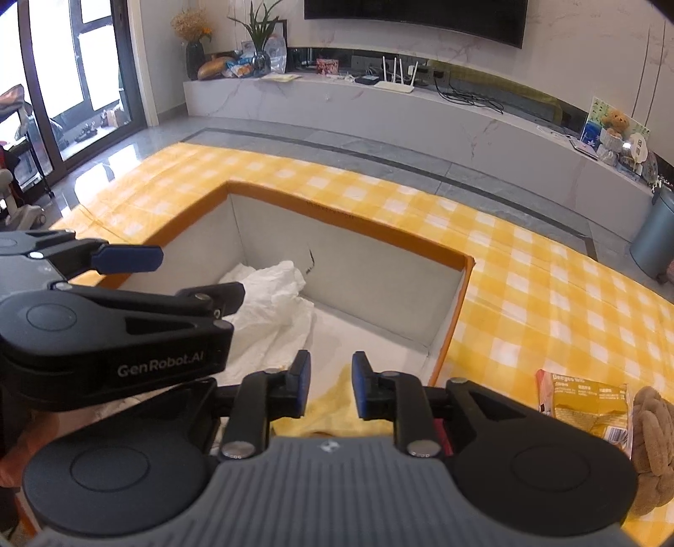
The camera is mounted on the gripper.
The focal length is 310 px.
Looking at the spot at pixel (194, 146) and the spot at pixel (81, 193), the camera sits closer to the spot at pixel (194, 146).
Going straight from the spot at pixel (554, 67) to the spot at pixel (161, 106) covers 8.9ft.
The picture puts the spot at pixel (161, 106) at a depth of 6.6ft.
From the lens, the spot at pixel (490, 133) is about 4.0ft away.
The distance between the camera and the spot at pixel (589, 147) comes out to 3.6ft.
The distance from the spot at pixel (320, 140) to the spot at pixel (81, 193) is 4.8ft.
